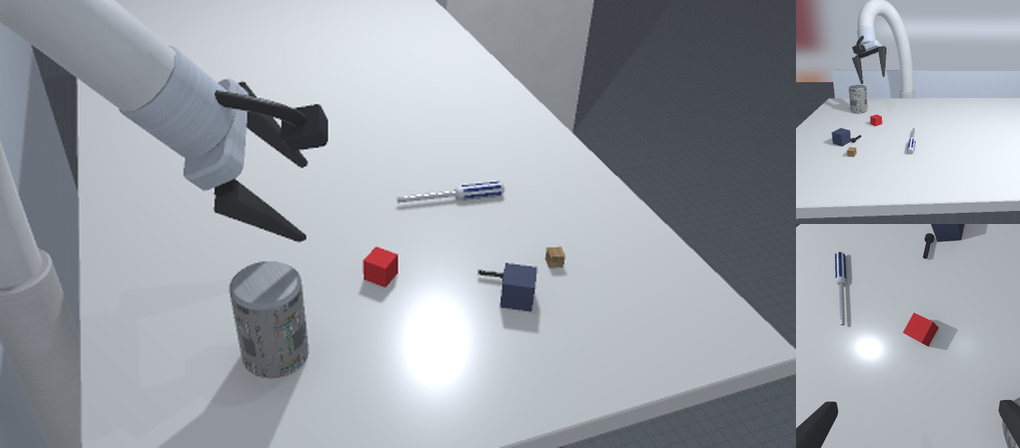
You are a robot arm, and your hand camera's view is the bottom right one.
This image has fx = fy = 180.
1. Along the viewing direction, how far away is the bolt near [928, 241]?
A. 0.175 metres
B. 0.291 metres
B
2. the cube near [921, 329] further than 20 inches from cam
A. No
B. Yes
A
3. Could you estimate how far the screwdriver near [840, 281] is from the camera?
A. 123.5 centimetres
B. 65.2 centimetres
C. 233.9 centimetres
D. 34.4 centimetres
D
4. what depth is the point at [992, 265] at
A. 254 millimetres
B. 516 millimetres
A
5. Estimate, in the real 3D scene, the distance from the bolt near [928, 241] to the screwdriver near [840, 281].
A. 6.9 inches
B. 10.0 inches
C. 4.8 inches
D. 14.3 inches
A
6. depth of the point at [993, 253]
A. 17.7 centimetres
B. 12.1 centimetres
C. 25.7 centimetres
C
